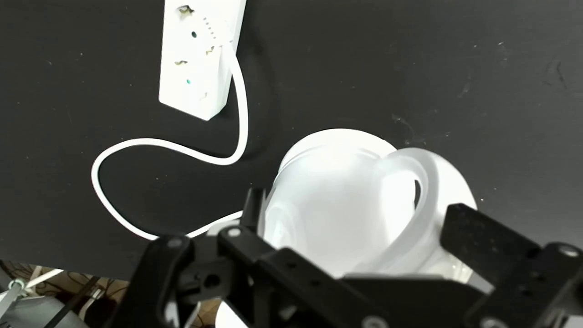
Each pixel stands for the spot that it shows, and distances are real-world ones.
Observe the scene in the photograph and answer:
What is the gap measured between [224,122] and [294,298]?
27.8cm

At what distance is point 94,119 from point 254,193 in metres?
0.320

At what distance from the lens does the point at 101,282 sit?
6.991 feet

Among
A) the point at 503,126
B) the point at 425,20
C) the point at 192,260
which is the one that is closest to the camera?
the point at 192,260

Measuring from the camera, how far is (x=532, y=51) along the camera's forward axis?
0.802ft

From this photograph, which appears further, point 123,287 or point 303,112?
point 123,287

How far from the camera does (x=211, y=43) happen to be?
0.268m

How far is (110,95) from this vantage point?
14.02 inches

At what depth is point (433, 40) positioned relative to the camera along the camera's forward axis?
0.256 metres

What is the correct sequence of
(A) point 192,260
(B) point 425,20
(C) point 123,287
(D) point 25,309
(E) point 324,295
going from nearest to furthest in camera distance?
1. (E) point 324,295
2. (A) point 192,260
3. (B) point 425,20
4. (D) point 25,309
5. (C) point 123,287

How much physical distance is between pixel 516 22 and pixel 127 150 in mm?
393

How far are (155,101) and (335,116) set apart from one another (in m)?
0.187

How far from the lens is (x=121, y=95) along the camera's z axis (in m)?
0.353

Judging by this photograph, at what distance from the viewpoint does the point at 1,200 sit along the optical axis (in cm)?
50.6

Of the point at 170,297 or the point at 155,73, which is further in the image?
the point at 155,73

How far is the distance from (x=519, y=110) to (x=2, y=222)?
71.5 centimetres

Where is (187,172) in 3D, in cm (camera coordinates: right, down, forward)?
(-12.2, 0.8, 38.7)

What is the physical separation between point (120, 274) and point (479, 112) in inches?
21.75

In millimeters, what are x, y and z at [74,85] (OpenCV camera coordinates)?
(-235, -86, 360)

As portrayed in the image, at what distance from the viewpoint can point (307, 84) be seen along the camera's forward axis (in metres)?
0.297

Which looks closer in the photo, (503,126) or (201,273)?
(201,273)

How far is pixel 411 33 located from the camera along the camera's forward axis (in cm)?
25.7

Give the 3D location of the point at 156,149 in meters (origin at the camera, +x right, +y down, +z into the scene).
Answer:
(-0.155, -0.018, 0.380)
